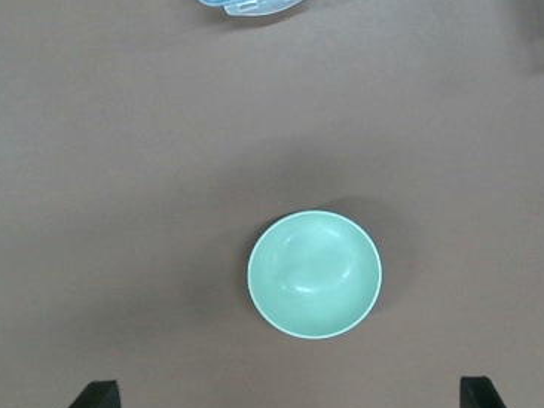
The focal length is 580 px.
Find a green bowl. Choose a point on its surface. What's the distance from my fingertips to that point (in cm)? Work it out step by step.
Where the fingertips would meet: at (291, 389), depth ≈ 16.4 cm
Green bowl: at (314, 273), depth ≈ 62.0 cm
Ahead = object depth - fingertip depth = 62.0 - 16.4 = 45.6 cm
Right of the fingertips ≈ -0.5 cm
Down from the fingertips ≈ 4.1 cm
Distance = √(ahead² + right² + down²) = √(45.6² + (-0.5)² + 4.1²) = 45.8 cm
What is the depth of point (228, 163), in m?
0.602
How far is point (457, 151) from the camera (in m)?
0.608
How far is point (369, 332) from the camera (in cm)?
63.8
